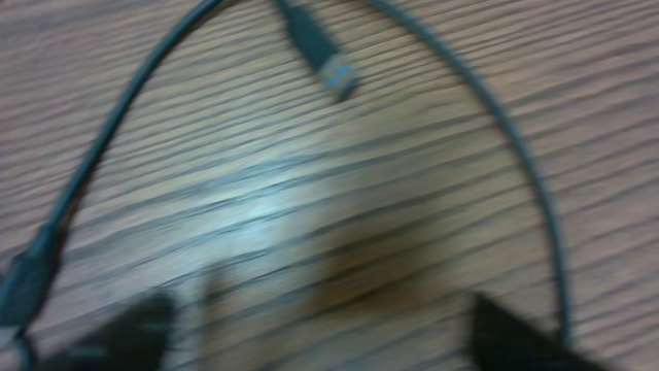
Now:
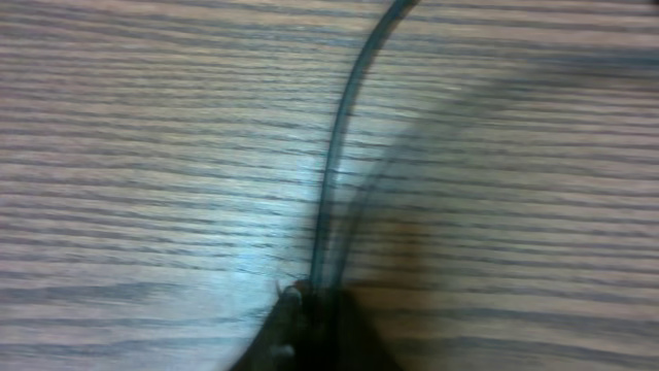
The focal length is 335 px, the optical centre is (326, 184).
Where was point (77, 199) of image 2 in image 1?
out of view
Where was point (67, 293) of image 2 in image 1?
out of view
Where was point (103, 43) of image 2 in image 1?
out of view
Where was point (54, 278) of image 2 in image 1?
out of view
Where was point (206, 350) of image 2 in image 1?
out of view
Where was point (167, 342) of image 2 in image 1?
out of view
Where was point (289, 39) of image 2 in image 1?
out of view
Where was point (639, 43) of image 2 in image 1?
out of view
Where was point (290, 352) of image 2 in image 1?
on the gripper
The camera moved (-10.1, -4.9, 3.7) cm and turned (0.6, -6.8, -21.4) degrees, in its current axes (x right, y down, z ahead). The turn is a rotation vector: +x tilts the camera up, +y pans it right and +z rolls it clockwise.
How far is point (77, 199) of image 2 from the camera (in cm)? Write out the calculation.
Match in image 1: out of view, so can't triangulate
Estimated depth ≈ 10.3 cm
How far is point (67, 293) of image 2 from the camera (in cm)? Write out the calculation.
Match in image 1: out of view, so can't triangulate
Estimated depth ≈ 9.9 cm
